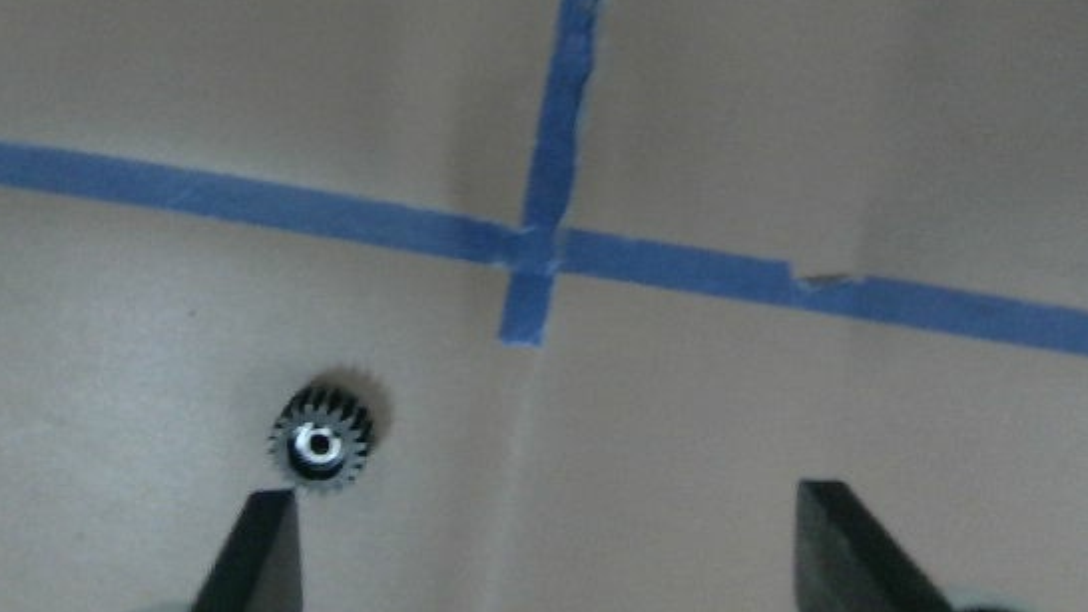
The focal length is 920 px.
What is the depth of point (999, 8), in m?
0.189
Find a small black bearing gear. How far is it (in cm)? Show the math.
Position in the image: (321, 435)
Edges: (279, 416), (364, 459)
Span in the image = sqrt((364 - 279)**2 + (459 - 416)**2) = 95 px
Real span ~ 2.1 cm
Depth = focal length * real span / span in the image = 920 * 2.1 / 95 = 20.3 cm
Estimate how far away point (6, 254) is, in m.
0.202
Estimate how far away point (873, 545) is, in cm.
12.5
